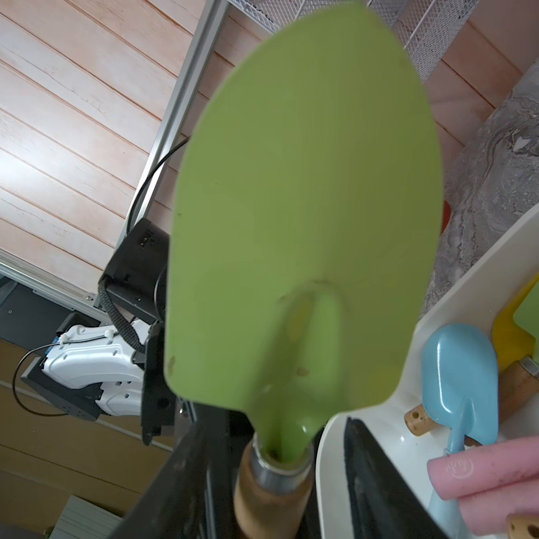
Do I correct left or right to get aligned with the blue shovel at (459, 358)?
Right
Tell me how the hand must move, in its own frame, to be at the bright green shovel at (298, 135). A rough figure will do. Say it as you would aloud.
Right zero centimetres, up eight centimetres and forward zero centimetres
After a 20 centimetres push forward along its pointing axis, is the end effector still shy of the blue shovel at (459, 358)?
No
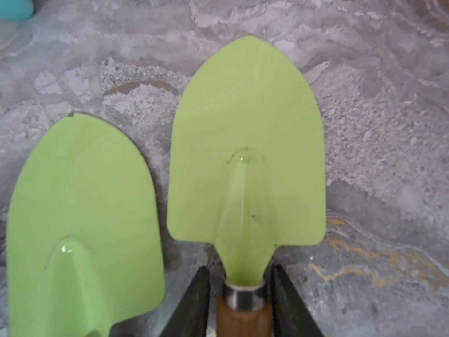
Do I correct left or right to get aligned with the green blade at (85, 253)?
Left
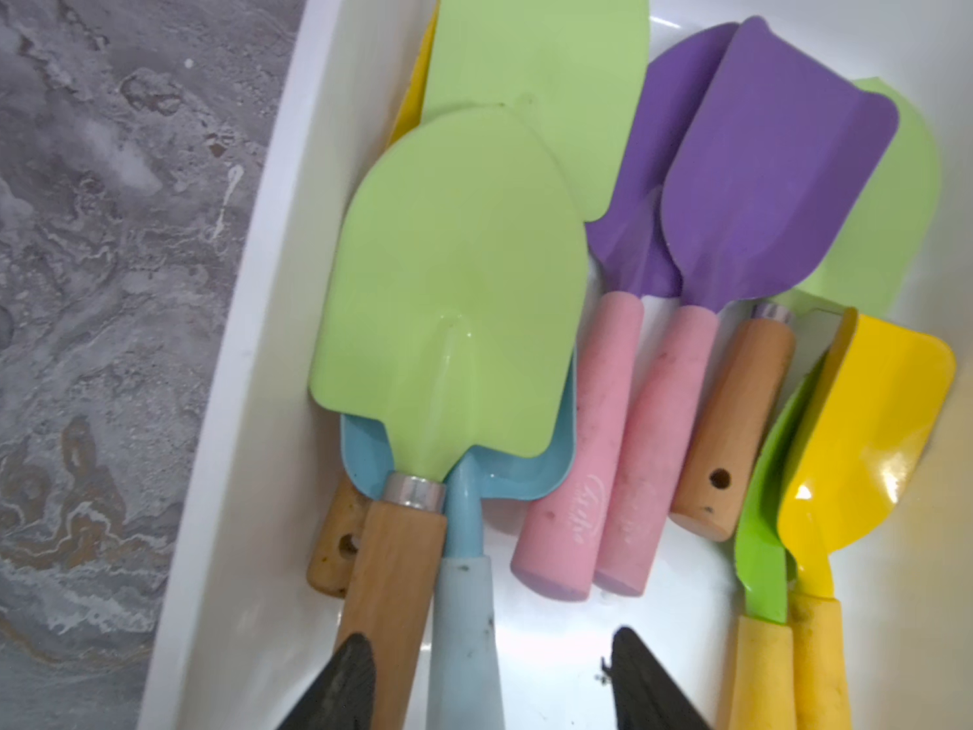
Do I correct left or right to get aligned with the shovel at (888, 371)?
Right
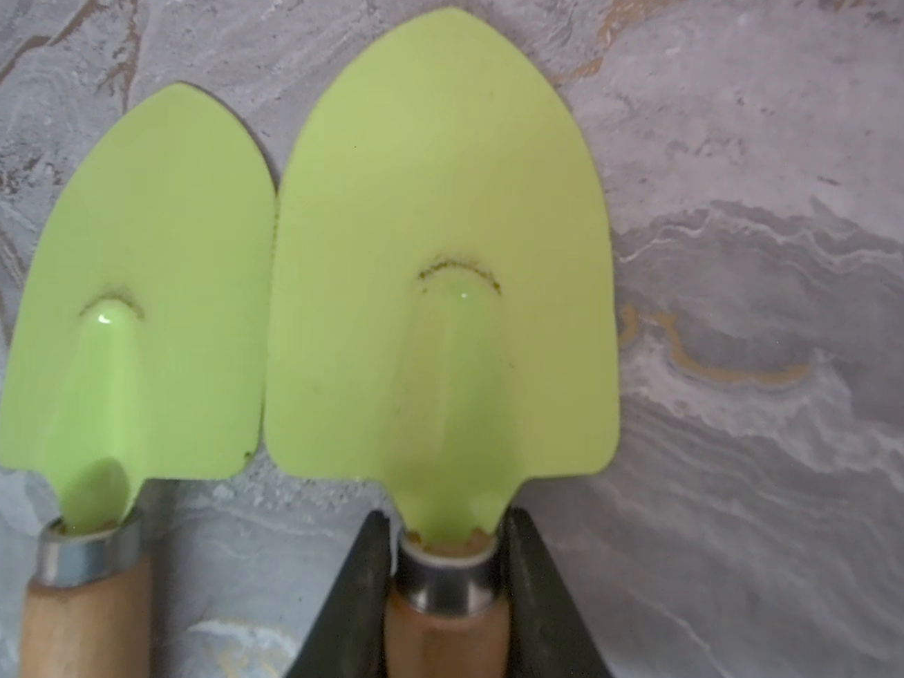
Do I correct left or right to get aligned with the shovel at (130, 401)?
Left
